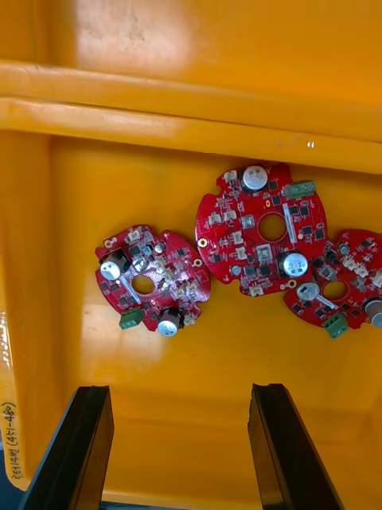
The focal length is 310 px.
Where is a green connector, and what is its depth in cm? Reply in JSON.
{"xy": [334, 327], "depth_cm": 25.0}
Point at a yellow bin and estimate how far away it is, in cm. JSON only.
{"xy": [91, 123], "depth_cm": 15.2}
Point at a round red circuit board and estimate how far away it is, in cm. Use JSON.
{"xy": [358, 260], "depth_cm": 22.9}
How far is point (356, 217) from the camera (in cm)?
22.8
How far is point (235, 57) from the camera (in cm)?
19.5
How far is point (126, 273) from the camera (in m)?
0.246
